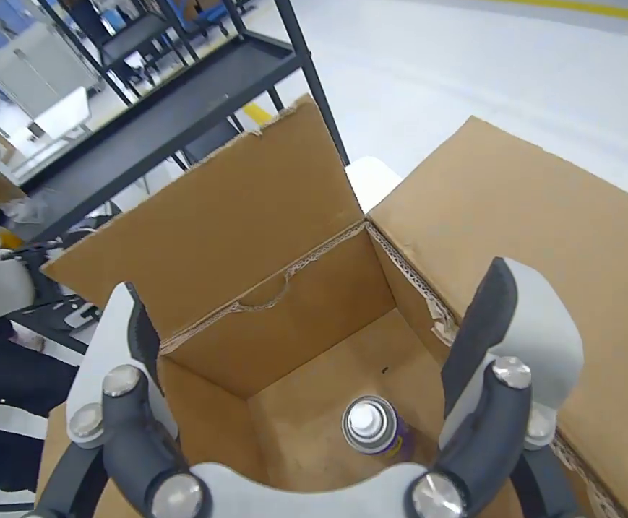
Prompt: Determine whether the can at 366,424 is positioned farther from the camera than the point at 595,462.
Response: Yes.

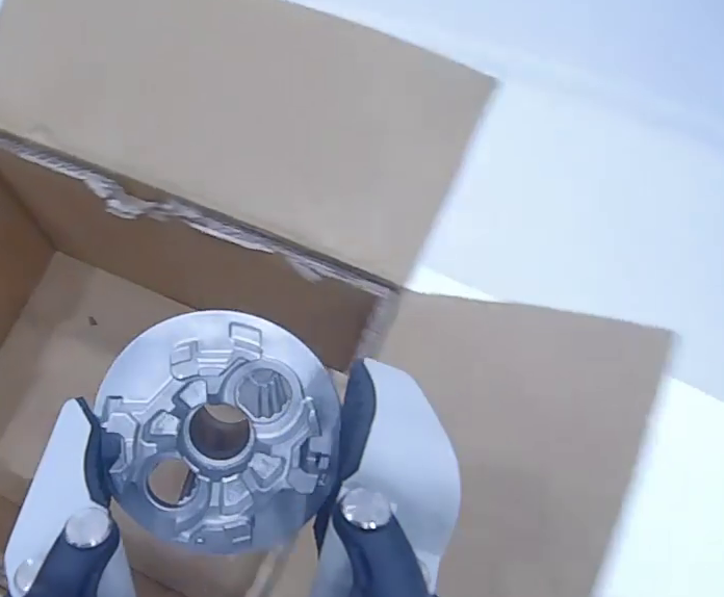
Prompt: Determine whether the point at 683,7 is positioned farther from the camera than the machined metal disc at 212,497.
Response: Yes.

